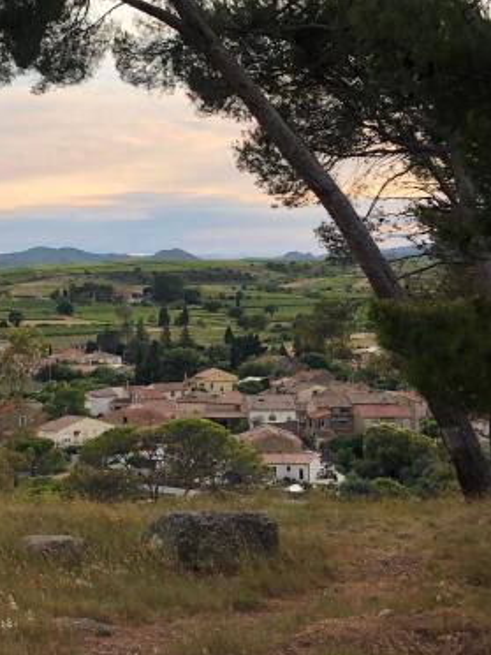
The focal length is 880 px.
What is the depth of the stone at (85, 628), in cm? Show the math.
Edge pixels: (55, 619), (113, 632)
Real size ≈ 35.5 cm
Size in pixels = sqrt((113 - 55)^2 + (632 - 619)^2) = 59 px
Depth = focal length * real size / size in pixels = 880 * 35.5 / 59 = 529.5 cm
